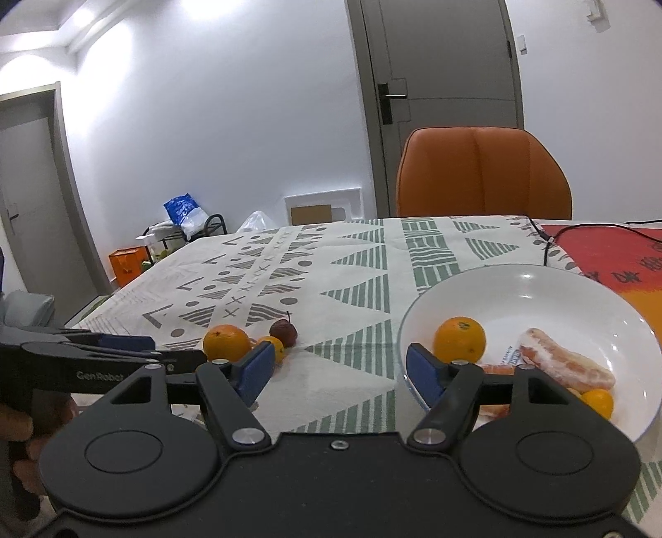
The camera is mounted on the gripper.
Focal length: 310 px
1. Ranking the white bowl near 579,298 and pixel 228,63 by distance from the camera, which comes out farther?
That's pixel 228,63.
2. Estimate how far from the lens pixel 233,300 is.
Approximately 342 mm.
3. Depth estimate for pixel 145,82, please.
Looks like 1548 mm.
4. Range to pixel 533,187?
Depth: 666 mm.
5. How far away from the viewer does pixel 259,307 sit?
Approximately 325 mm.
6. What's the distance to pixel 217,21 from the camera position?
The camera is 1323 mm from pixel 217,21.
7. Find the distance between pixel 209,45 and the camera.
That's 1403 mm.
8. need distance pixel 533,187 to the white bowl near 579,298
About 590 mm.
